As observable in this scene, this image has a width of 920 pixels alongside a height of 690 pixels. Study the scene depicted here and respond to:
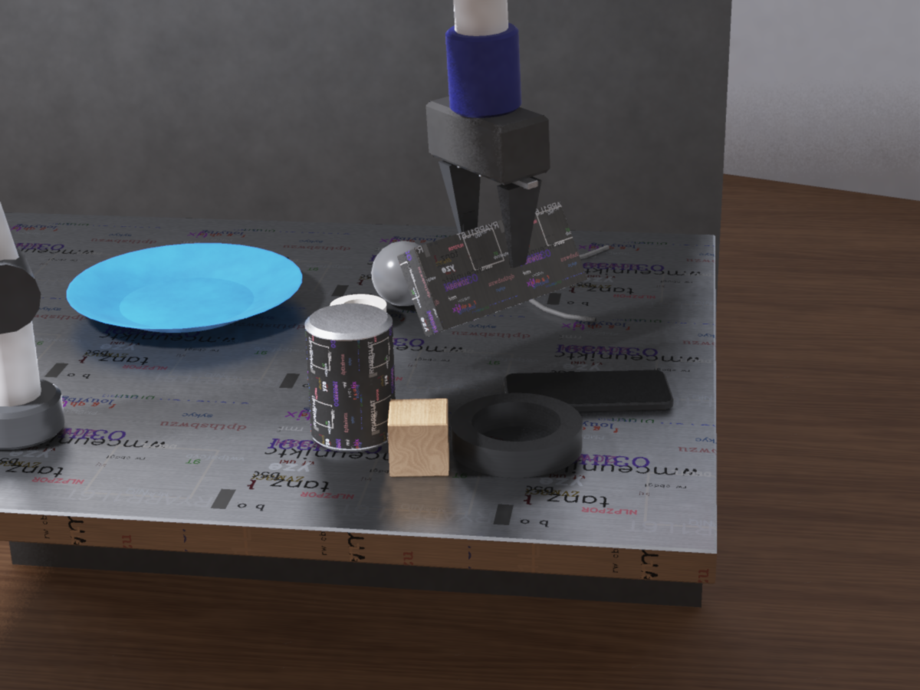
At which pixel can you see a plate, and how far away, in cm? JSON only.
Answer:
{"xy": [184, 287], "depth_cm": 173.2}

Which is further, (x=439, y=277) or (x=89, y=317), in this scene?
(x=89, y=317)

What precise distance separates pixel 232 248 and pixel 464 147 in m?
0.404

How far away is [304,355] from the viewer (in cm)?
157.3

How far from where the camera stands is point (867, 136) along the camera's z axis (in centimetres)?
393.0

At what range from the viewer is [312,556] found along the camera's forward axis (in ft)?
4.197

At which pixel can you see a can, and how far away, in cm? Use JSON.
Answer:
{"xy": [349, 376], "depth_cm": 135.2}

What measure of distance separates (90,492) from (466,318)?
0.383m

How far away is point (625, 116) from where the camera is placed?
204.2 cm

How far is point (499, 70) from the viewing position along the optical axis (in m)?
1.436

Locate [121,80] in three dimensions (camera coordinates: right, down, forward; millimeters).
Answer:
(-440, -344, 2117)

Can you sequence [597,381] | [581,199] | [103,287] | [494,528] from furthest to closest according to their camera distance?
[581,199]
[103,287]
[597,381]
[494,528]

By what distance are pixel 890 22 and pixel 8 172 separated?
2.341 metres

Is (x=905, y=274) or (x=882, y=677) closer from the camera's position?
(x=882, y=677)

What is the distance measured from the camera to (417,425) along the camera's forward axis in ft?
4.342

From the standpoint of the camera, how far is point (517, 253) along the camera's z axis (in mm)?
1503

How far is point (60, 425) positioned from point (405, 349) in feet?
1.123

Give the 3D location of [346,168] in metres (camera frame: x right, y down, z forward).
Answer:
(-0.147, -0.230, 2.122)

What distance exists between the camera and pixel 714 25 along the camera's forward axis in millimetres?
1981
